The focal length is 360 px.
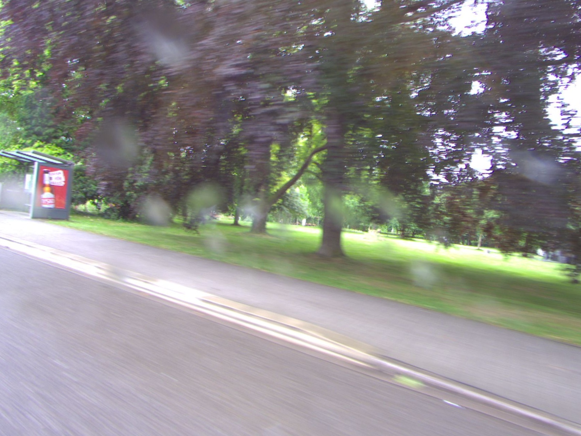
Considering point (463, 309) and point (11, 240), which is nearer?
point (463, 309)

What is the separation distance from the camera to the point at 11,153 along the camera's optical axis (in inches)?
753

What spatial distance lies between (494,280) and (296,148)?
30.9ft

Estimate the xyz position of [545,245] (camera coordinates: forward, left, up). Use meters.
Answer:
(10.24, -7.37, -0.77)

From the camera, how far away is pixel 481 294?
884 centimetres

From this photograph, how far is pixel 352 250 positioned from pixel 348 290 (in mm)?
12702

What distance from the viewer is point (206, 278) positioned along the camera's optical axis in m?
7.32

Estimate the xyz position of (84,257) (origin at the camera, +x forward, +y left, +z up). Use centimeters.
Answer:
(814, 465, -86)

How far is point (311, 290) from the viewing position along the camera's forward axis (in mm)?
7176

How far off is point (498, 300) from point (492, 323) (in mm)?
2204

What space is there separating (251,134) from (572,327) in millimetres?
6695

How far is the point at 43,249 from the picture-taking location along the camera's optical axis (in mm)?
8692

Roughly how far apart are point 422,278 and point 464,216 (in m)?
8.99

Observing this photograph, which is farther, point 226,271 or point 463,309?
point 226,271

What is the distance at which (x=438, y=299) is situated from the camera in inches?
299

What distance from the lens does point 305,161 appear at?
21.0 metres

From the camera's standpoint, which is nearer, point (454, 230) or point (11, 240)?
point (11, 240)

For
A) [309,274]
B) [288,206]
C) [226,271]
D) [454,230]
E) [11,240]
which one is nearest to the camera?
[226,271]

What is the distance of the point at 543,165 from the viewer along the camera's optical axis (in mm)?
5155

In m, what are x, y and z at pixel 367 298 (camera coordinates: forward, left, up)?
(7.01, -1.52, -1.54)

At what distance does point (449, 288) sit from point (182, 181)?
31.5ft

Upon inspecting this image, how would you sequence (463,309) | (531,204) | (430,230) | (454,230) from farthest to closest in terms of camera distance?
(454,230) > (430,230) > (463,309) > (531,204)

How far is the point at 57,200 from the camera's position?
16.3 m
